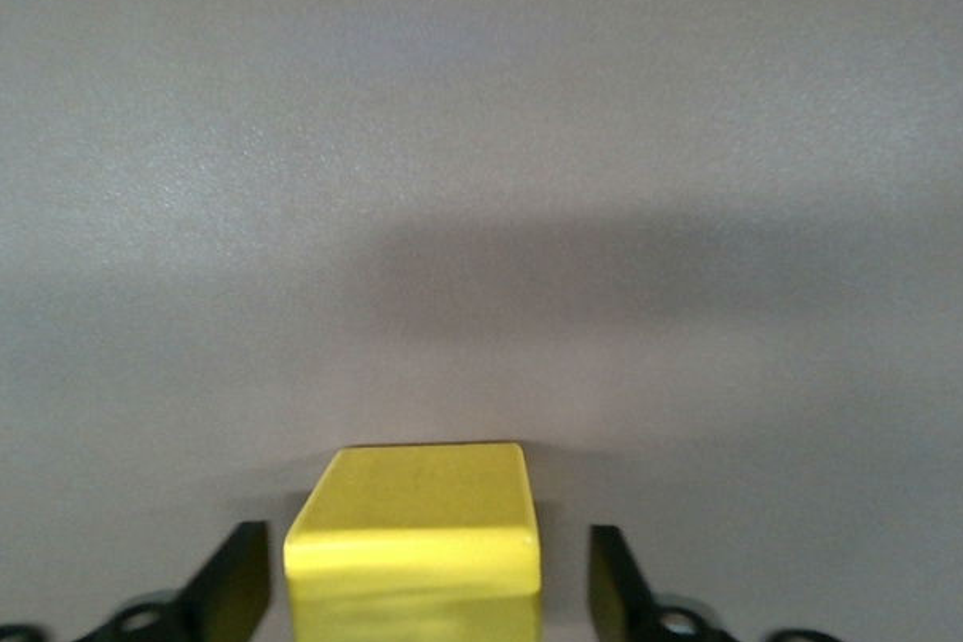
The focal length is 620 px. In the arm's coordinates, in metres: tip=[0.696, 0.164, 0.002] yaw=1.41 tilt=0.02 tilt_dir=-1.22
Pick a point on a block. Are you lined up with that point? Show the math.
Block: at (412, 550)
Going straight down, the gripper lands at: (435, 547)
Error right in the image: about -0.001 m
Error up in the image: about 0.021 m
Image right, in the arm's axes = (cos(yaw), sin(yaw)) = (cos(1.41), sin(1.41)) = (0.160, 0.987)
Image up, in the arm's axes = (-sin(yaw), cos(yaw)) = (-0.987, 0.160)
Move = error right * image right + error up * image up = -0.001 * (0.160, 0.987) + 0.021 * (-0.987, 0.160) = (-0.021, 0.002) m
Target = tip + move = (0.696, 0.164) + (-0.021, 0.002) = (0.675, 0.166) m
Distance to move = sqrt((-0.021)^2 + 0.002^2) = 0.021 m
Lined up (within 0.02 m)? 0.021 >= 0.02, so no
